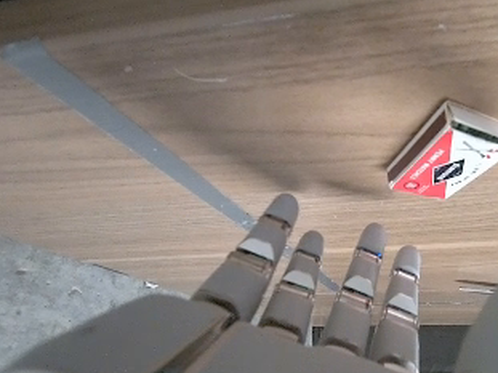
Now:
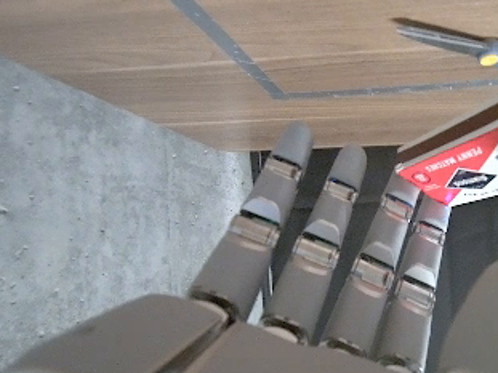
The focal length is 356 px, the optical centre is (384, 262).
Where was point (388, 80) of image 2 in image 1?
[443, 299]
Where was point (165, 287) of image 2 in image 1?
out of view
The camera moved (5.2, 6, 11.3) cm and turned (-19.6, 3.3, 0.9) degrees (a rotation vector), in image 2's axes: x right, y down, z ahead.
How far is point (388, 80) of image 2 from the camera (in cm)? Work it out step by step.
Same point in image 1: (443, 299)
Lens distortion: small, but non-square pixels can throw off triangulation
Depth by eye ≈ 40.4 cm
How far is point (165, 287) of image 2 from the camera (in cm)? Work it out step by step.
Same point in image 1: out of view, so can't triangulate
Depth by eye ≈ 55.6 cm
